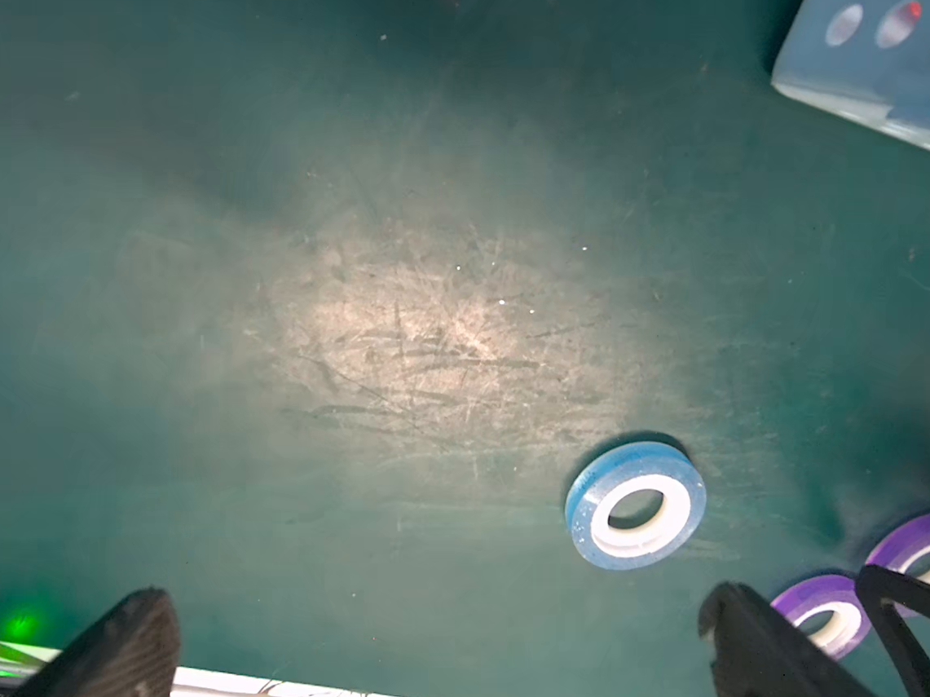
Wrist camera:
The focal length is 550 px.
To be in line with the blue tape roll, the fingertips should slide 7.2 centimetres right.
